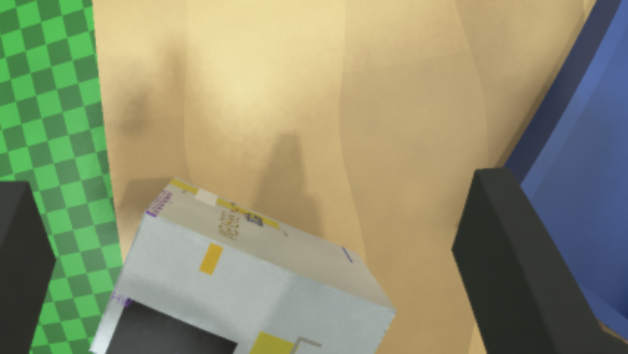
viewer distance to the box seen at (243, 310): 15.6 centimetres
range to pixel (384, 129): 22.1 centimetres
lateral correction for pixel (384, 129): right
